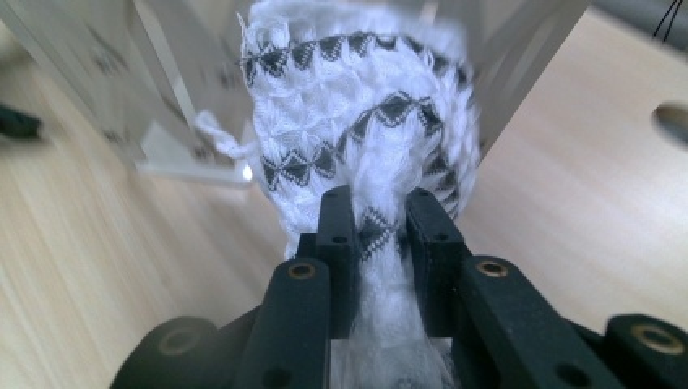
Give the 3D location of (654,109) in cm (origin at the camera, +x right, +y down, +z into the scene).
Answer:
(25.4, -6.9, 28.5)

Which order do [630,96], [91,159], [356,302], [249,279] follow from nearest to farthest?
[356,302] → [249,279] → [91,159] → [630,96]

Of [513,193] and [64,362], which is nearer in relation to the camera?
[64,362]

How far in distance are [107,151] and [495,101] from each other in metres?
0.245

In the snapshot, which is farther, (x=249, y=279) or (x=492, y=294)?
(x=249, y=279)

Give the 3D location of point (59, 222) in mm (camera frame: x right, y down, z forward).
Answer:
(-171, 17, 211)

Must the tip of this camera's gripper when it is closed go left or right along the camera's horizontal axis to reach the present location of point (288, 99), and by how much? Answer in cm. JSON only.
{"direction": "left", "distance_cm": 2.7}

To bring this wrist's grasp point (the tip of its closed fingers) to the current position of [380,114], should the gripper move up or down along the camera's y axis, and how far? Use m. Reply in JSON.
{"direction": "up", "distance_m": 0.029}

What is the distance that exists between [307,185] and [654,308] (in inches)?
8.66

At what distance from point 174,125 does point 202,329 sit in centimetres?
14.4

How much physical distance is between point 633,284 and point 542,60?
150 millimetres

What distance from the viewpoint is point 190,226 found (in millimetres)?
213

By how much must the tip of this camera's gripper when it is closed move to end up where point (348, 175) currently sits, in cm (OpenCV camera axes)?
(-0.7, -1.2, -0.7)

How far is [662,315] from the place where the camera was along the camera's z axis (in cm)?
20.0

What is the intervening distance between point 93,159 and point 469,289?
259 mm

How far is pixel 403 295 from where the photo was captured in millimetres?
83

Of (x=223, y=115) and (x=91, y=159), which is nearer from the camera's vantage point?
(x=223, y=115)

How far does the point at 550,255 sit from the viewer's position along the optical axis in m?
0.214

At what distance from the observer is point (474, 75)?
0.504 ft

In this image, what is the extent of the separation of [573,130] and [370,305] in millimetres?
262

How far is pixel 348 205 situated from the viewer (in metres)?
0.092

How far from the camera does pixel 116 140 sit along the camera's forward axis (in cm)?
19.9

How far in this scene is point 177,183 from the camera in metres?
0.228

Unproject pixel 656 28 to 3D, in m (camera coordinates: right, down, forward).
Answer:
(1.029, -0.545, 1.155)

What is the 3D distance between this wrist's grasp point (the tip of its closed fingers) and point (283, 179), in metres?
0.032

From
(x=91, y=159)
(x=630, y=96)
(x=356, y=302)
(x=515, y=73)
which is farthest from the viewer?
(x=630, y=96)

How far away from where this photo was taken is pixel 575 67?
0.307 m
